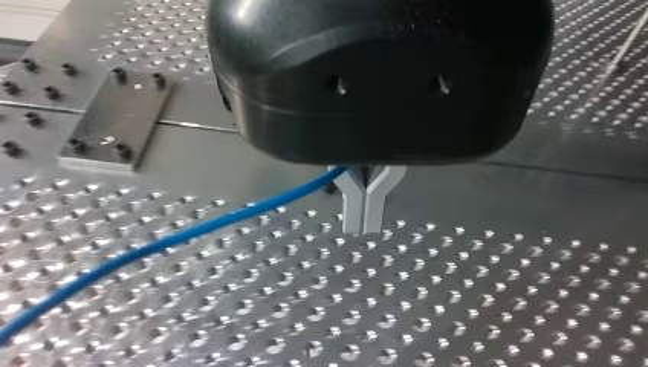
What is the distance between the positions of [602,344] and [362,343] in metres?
0.140

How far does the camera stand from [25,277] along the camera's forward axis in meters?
0.253

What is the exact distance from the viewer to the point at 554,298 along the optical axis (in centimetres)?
28.4

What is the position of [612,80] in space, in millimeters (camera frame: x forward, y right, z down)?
(453, 275, -115)

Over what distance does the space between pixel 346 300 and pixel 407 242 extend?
0.060 m

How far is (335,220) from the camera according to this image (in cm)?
30.3

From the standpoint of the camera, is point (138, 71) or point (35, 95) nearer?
point (35, 95)

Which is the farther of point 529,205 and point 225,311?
point 529,205

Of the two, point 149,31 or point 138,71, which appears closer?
point 138,71

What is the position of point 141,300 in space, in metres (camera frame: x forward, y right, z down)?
(0.252, -0.102, 0.055)

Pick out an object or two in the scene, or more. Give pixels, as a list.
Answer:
- blue cable (190,233)

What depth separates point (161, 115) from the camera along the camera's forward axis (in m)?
0.348

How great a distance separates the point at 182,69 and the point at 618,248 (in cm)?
35.5

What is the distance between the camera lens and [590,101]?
425mm

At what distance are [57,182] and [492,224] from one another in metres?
0.287

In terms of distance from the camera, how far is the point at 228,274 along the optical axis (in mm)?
268

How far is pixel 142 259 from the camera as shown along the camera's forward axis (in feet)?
0.878

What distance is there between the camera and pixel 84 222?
0.280 m
